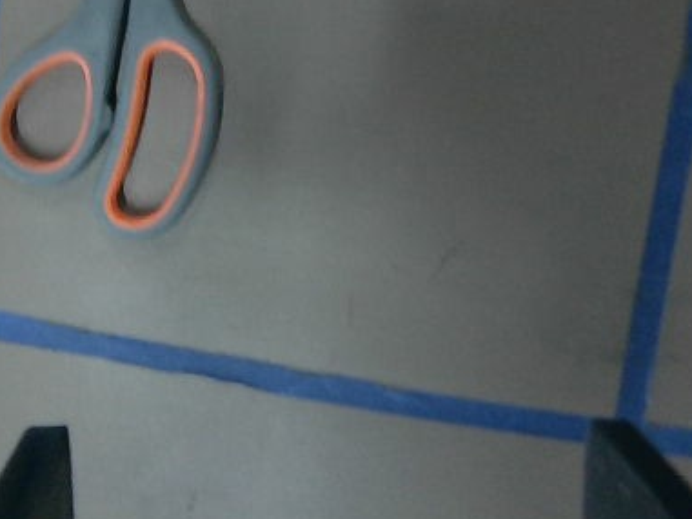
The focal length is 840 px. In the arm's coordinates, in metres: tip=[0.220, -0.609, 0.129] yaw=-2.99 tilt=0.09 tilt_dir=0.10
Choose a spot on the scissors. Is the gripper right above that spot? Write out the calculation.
Scissors: at (133, 20)
Spot straight below the gripper: (328, 270)
Offset right in the image ≈ -0.066 m
Offset up in the image ≈ 0.086 m
Image right, in the arm's axes = (cos(yaw), sin(yaw)) = (cos(-2.99), sin(-2.99)) = (-0.989, -0.151)
Image up, in the arm's axes = (-sin(yaw), cos(yaw)) = (0.151, -0.989)
Move = offset right · image right + offset up · image up = -0.066 · (-0.989, -0.151) + 0.086 · (0.151, -0.989) = (0.078, -0.075) m
New position = tip + move = (0.220, -0.609) + (0.078, -0.075) = (0.298, -0.684) m
Length of the move = √(0.078² + (-0.075)²) = 0.108 m
Lined up (within 0.02 m)? 0.108 ≥ 0.02, so no
